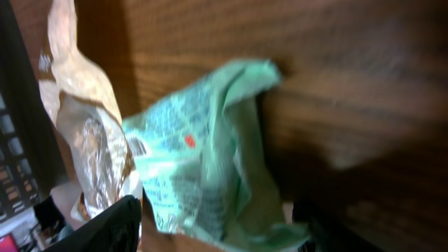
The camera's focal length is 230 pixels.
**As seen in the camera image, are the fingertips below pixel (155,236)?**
No.

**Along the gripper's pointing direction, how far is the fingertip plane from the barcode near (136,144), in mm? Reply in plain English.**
Along the tool axis, the barcode near (136,144) sits beyond the tool tip by 49 millimeters.

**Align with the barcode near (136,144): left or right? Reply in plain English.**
Aligning the TCP with the barcode near (136,144) requires a shift to the left.

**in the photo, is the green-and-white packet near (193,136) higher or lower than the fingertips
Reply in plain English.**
In the photo, the green-and-white packet near (193,136) appears higher than the fingertips.

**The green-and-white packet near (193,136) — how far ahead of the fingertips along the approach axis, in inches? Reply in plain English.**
In the pointing direction, the distance still to close between the jaws and the green-and-white packet near (193,136) is 0.8 inches.

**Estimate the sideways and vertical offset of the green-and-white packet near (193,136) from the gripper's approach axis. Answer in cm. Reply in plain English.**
To center the green-and-white packet near (193,136) on the tool axis, the gripper moves 1.3 centimeters to the left and 2.3 centimeters up.

